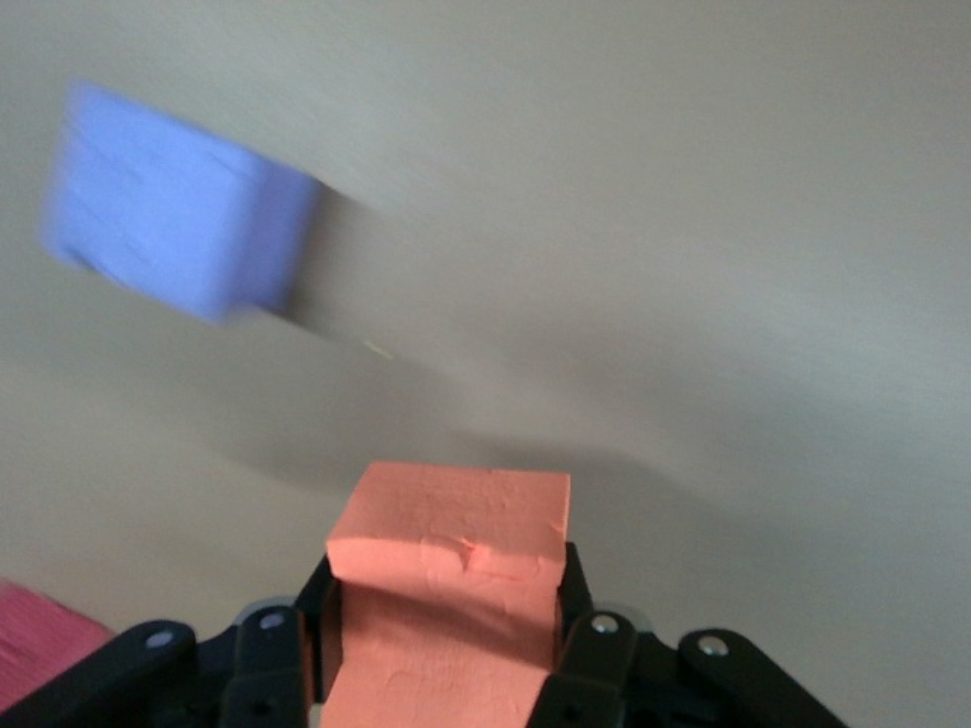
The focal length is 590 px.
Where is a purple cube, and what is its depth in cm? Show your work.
Location: (166, 207)
Endpoints: (143, 293), (209, 134)
Apparent size = sqrt((209 - 143)^2 + (293 - 134)^2) = 172 px
Physical size ≈ 5.8 cm
Depth = focal length * physical size / apparent size = 590 * 5.8 / 172 = 19.9 cm
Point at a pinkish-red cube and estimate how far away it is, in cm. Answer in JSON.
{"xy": [32, 645], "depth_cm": 27.3}
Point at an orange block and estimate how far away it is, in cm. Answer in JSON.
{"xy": [449, 524], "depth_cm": 14.9}
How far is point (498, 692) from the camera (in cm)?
14.2
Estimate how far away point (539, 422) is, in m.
0.26
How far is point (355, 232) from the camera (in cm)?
24.7
